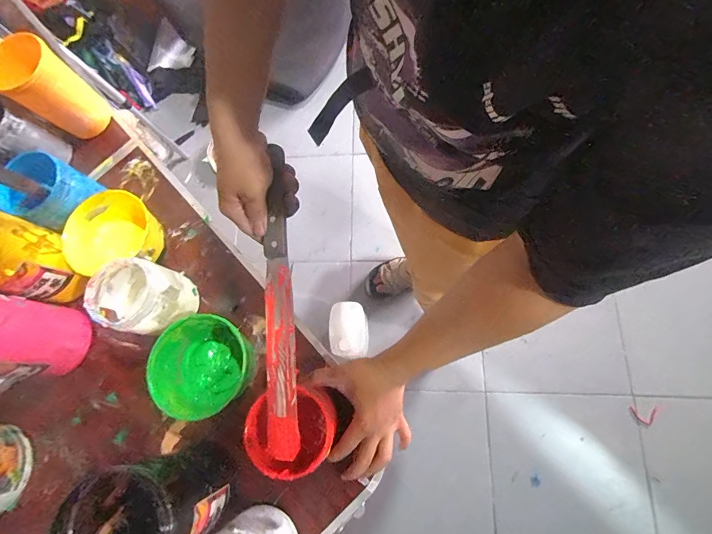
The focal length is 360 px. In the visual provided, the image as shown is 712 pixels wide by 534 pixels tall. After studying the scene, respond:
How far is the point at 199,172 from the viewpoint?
134.4cm

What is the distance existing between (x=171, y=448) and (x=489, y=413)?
0.883 m

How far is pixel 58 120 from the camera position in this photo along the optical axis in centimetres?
52.6

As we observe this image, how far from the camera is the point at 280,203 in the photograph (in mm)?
379

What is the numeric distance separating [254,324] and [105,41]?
1462 millimetres

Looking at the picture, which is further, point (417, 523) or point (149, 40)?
point (149, 40)

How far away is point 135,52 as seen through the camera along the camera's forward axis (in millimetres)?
1407

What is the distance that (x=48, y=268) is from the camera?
446 millimetres

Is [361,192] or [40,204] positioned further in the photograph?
[361,192]

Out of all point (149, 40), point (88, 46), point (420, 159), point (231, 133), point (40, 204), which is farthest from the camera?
point (149, 40)

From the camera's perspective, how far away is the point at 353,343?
90.5cm

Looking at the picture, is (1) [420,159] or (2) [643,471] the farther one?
(2) [643,471]

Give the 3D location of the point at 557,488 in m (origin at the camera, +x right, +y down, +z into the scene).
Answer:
(0.552, 0.606, 0.992)

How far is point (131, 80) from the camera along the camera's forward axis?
138.1 cm

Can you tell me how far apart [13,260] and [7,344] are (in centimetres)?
9.2

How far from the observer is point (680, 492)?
3.499 ft

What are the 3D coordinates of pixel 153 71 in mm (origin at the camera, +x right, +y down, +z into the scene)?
(-814, -789, 1456)

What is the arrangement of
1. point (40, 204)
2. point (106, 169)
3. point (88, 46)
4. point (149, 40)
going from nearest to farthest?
1. point (40, 204)
2. point (106, 169)
3. point (88, 46)
4. point (149, 40)

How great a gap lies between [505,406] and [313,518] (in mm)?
809

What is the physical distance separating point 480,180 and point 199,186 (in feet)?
3.996

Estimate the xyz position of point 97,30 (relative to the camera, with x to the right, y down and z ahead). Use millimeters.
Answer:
(-931, -849, 1300)

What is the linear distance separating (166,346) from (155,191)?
9.97 inches

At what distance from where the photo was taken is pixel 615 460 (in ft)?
3.208
